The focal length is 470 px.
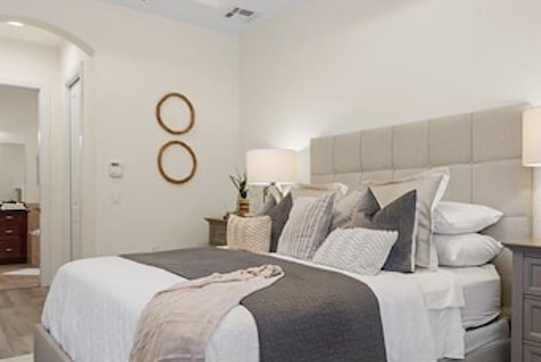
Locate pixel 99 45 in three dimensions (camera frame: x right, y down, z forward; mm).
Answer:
(-1506, -1206, 4399)

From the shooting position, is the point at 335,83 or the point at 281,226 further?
the point at 335,83

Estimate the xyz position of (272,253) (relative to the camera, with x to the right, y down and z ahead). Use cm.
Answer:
(2, 45, 289)

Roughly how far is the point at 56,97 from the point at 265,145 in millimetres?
2835

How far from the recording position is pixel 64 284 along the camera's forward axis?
96.4 inches

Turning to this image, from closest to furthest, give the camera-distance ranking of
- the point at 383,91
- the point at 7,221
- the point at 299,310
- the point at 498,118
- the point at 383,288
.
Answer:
the point at 299,310, the point at 383,288, the point at 498,118, the point at 383,91, the point at 7,221

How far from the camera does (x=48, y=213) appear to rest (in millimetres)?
5810

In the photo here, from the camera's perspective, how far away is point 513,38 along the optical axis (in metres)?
2.56

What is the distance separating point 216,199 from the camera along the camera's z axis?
5.06 metres

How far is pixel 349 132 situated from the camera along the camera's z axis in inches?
144

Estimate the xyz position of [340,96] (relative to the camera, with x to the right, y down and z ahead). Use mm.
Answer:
(585, -690, 3801)

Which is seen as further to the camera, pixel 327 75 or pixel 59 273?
pixel 327 75

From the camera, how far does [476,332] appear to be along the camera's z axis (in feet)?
6.91

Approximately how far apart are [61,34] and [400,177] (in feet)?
10.4

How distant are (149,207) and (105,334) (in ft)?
9.61

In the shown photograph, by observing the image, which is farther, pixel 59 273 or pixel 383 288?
pixel 59 273

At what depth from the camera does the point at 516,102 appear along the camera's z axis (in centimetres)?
251

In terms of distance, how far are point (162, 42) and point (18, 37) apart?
6.62 feet

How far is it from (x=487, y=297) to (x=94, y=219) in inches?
135

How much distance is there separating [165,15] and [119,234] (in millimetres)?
2128

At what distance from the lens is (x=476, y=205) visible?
2576mm

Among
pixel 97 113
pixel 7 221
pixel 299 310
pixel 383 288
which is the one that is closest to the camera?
pixel 299 310

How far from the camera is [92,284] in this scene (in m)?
2.09
